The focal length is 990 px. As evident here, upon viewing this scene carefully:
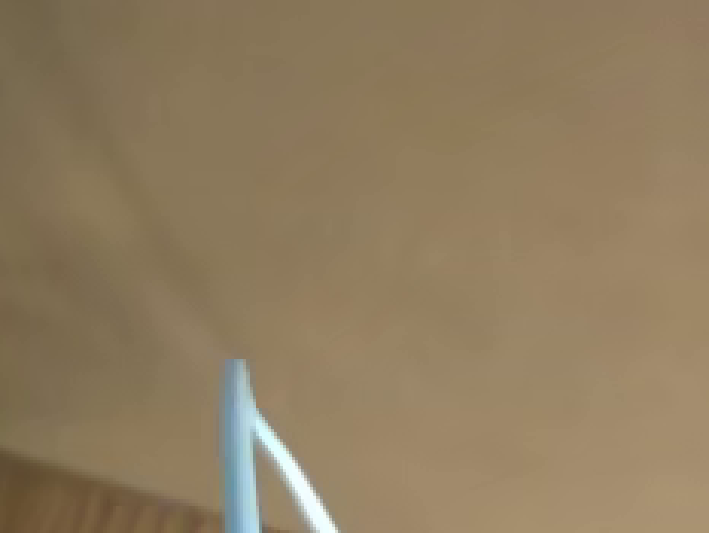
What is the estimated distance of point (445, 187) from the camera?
0.632 ft

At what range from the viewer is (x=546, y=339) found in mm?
232

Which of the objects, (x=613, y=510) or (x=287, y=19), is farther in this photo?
(x=613, y=510)

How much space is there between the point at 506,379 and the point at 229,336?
0.239ft

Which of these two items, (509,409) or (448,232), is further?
(509,409)

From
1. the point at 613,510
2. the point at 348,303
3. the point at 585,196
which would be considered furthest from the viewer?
the point at 613,510

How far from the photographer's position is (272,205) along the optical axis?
208mm

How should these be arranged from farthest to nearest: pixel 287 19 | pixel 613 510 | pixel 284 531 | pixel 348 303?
pixel 284 531, pixel 613 510, pixel 348 303, pixel 287 19

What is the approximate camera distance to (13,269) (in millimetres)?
254

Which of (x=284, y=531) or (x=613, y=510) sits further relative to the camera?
(x=284, y=531)

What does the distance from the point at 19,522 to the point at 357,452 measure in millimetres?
152

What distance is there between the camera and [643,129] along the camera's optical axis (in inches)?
6.70

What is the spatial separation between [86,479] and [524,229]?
0.252m

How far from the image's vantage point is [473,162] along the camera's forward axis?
0.185 meters

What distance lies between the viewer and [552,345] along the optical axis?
23.4 cm

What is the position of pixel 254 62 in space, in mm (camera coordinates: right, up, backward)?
(-18, 35, -173)

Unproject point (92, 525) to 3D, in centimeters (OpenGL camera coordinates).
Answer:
(-10.4, -10.3, -37.7)

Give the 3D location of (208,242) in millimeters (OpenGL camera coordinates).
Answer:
(-34, 5, -225)

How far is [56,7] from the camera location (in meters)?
0.171

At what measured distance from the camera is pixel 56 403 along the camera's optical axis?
329mm

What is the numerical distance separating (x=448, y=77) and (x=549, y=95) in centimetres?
1.6

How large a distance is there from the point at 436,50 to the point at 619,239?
0.186 feet

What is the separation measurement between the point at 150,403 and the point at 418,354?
105 millimetres
